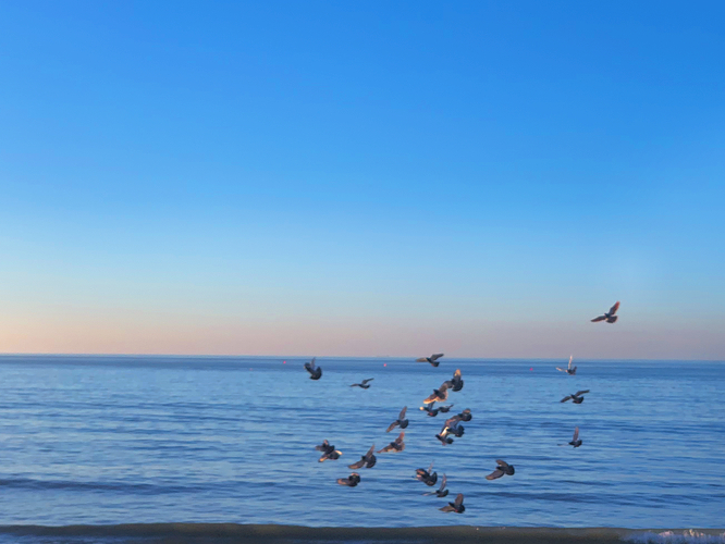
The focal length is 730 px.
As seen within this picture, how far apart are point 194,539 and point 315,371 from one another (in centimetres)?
864

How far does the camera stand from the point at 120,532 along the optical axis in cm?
2080

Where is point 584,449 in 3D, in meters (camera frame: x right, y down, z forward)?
(11.07, 8.90, 36.01)

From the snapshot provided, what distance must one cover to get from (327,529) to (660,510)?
1044cm

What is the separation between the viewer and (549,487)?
85.5ft

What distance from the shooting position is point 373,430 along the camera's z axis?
44.1 metres

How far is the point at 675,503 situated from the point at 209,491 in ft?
51.2

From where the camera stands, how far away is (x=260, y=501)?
2413 cm

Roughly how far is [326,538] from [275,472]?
31.4 feet

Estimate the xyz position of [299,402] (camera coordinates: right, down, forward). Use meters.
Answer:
(-5.56, 11.83, 67.05)

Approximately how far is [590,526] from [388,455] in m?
14.9

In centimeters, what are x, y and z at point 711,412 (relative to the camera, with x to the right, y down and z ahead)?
(2901, 1179, 5921)

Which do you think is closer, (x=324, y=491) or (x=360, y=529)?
(x=360, y=529)

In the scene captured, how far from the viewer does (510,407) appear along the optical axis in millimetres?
64787

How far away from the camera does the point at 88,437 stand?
40.2 m

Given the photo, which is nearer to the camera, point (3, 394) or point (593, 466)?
point (593, 466)

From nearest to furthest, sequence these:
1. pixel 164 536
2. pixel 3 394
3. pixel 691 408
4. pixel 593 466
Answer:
pixel 164 536 < pixel 593 466 < pixel 691 408 < pixel 3 394

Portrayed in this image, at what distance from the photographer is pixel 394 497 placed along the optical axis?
24718mm

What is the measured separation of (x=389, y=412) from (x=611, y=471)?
2843 cm

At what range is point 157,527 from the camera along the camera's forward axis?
2097 centimetres

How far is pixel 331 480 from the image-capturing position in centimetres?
2793

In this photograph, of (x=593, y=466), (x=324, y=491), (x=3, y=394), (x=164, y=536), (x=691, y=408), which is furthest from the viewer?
(x=3, y=394)

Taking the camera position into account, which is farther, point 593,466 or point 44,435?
point 44,435
